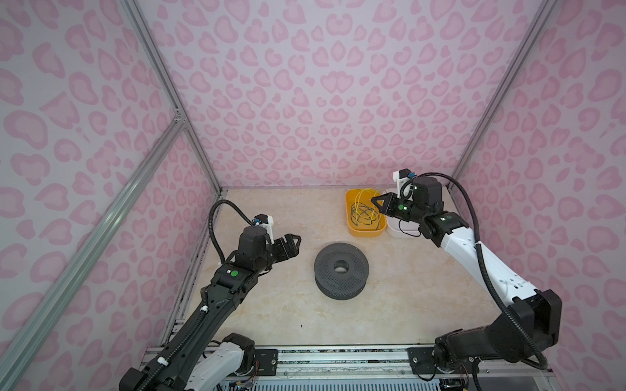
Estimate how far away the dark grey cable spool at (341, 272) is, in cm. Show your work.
True span ≈ 20.3 cm
Endpoints: (313, 272), (369, 272)
Span in pixels = 369 − 313 = 56 px
Focal length ≈ 240 px
Distance = focal length × true span ÷ span in pixels = 240 × 20.3 ÷ 56 = 87.0 cm
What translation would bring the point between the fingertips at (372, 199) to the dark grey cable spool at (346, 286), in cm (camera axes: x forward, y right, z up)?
4.0, -8.2, -29.7
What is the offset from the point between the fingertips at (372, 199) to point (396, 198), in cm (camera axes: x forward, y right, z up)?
-9.1, 5.0, -0.2
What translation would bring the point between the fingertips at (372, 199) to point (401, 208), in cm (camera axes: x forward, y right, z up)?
-11.4, 5.7, -3.1
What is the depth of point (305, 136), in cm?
105.3
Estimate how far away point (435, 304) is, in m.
0.865
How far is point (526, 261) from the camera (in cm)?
83.1
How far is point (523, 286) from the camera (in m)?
0.440
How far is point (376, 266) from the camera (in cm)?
96.8
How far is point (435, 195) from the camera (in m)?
0.596
